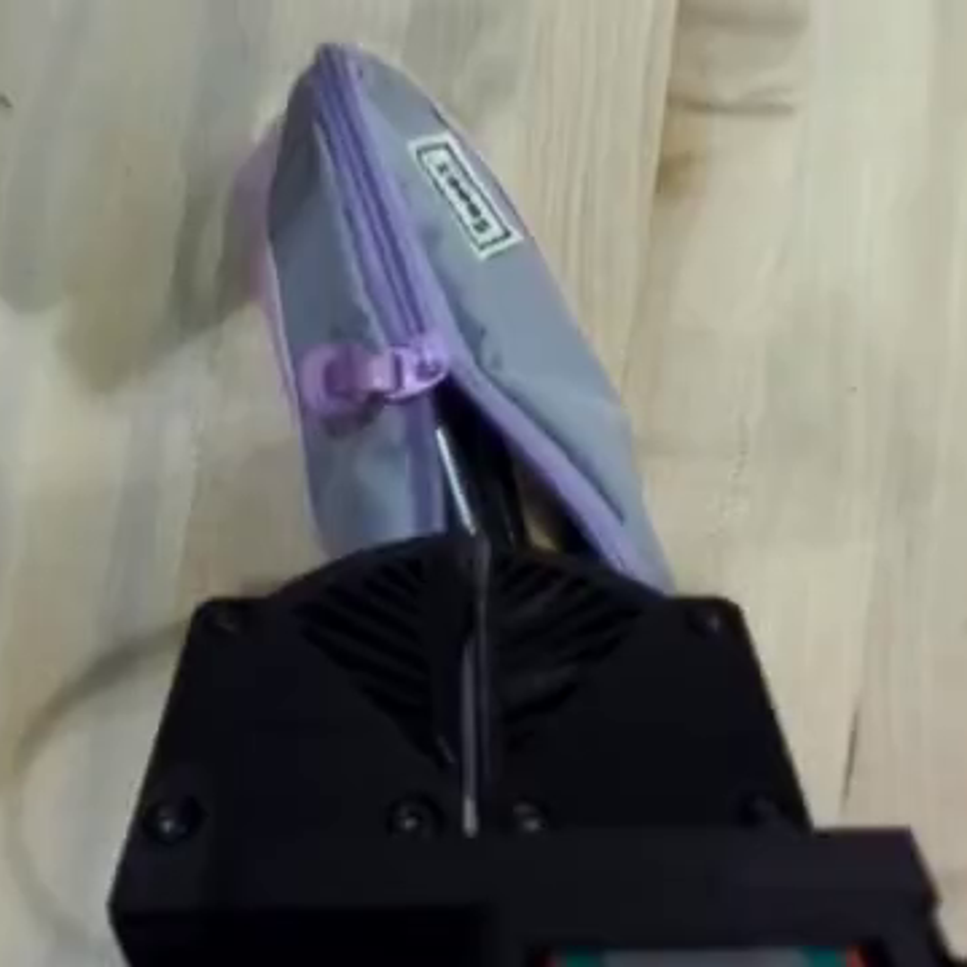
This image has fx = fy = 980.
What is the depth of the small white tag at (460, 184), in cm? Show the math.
True size ≈ 3.8 cm
Endpoints: (429, 136), (503, 251)
Size in the image = √((503 - 429)² + (251 - 136)²) = 137 px
Distance = focal length × true size / size in the image = 980 × 3.8 / 137 = 27.2 cm
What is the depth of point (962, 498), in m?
0.33
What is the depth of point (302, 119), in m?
0.26
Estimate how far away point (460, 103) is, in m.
0.34
